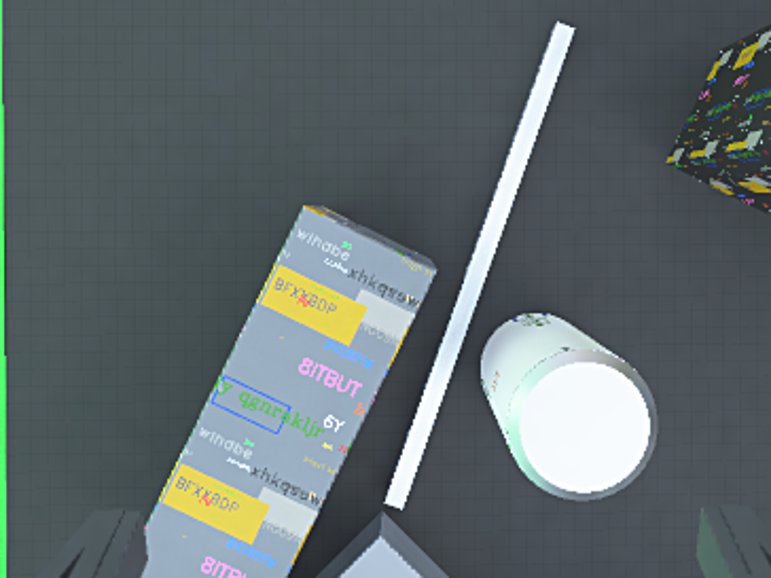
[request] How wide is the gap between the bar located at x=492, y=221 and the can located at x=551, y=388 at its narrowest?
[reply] 1.2 centimeters
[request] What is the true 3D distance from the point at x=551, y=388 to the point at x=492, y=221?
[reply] 13.6 centimeters
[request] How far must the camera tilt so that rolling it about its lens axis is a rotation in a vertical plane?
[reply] 85 degrees
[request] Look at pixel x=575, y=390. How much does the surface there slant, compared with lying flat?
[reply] 0 degrees
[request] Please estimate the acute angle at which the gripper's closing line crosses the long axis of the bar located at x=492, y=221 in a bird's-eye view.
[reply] 70 degrees
